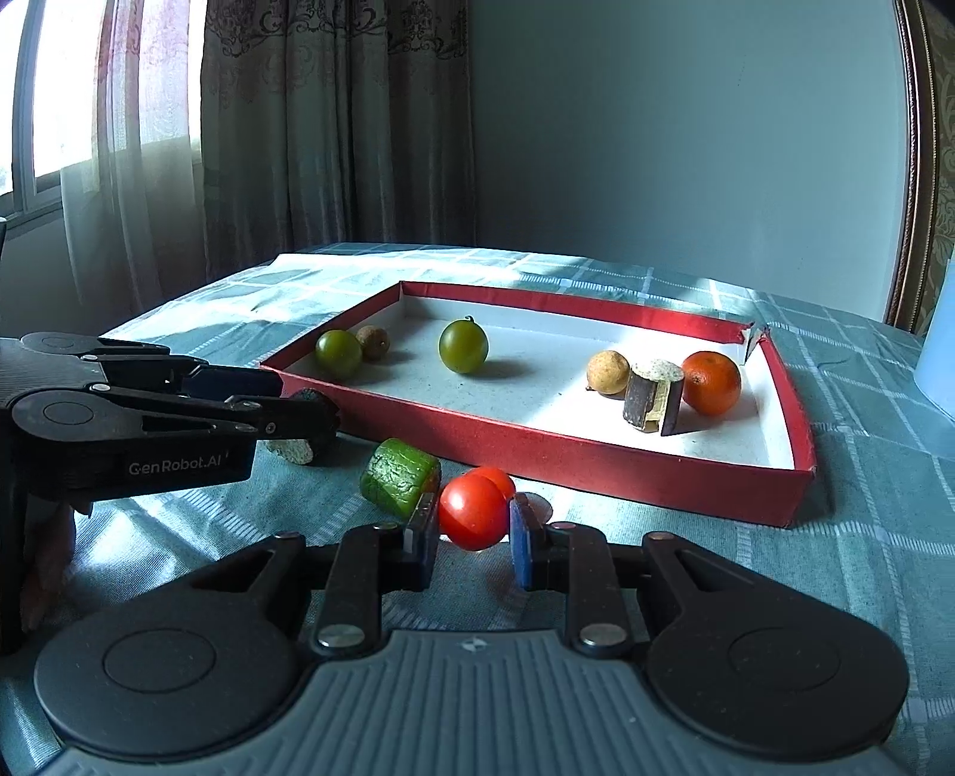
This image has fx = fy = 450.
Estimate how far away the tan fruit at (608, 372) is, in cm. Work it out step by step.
Real size ≈ 2.8 cm
Endpoints: (608, 350), (608, 395)
Size in pixels = 395 − 350 = 45 px
Distance = focal length × real size ÷ size in pixels = 450 × 2.8 ÷ 45 = 28.0 cm
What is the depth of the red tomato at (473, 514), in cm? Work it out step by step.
Real size ≈ 2.4 cm
Endpoints: (473, 476), (473, 550)
Size in pixels = 550 − 476 = 74 px
Distance = focal length × real size ÷ size in pixels = 450 × 2.4 ÷ 74 = 14.6 cm
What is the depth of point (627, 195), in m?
1.024
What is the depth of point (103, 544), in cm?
15.5
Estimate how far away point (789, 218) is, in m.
0.773
